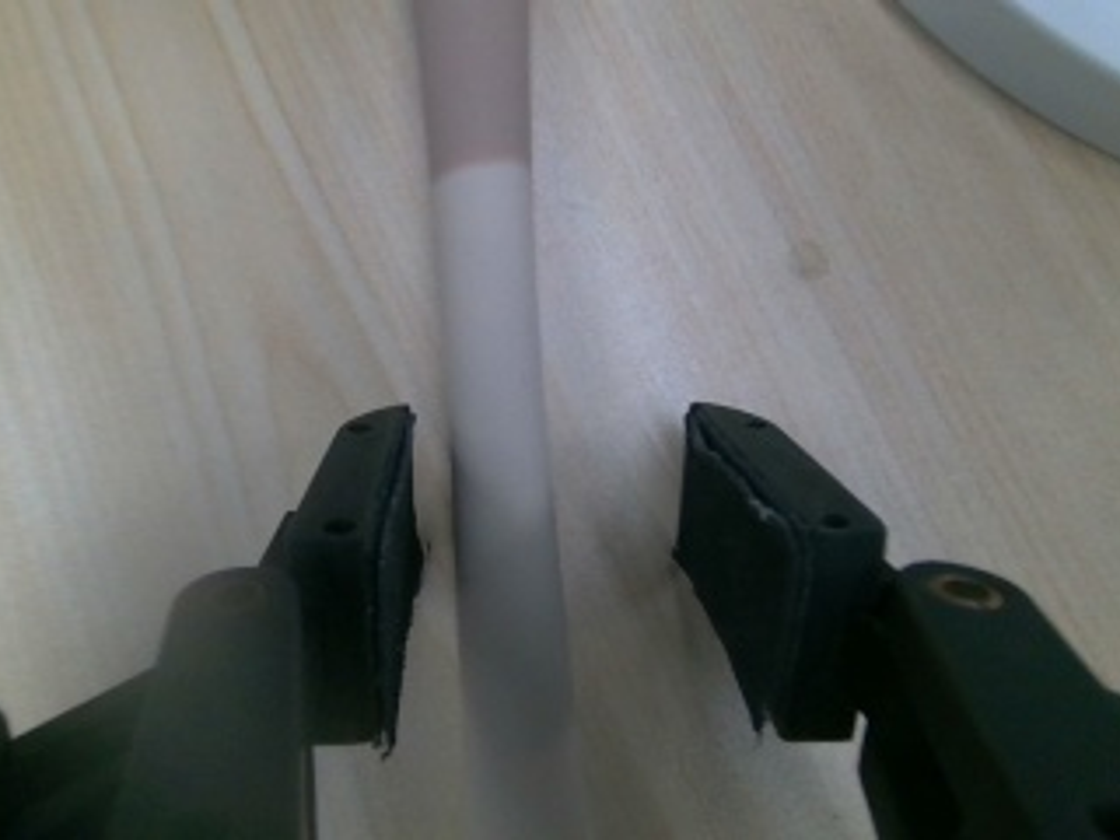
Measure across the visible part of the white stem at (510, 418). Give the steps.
True size ≈ 1.4 cm
Edge pixels: (451, 422), (545, 416)
Apparent size = √((545 - 451)² + (422 - 416)²) = 94 px
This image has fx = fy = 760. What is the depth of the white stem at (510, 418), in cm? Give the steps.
Depth = focal length · true size / apparent size = 760 · 1.4 / 94 = 11.3 cm
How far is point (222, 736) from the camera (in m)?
0.05
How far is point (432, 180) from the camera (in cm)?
12.1
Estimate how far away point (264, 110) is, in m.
0.12
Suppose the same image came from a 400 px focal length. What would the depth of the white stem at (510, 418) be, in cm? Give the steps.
Depth = focal length · true size / apparent size = 400 · 1.4 / 94 = 6.0 cm
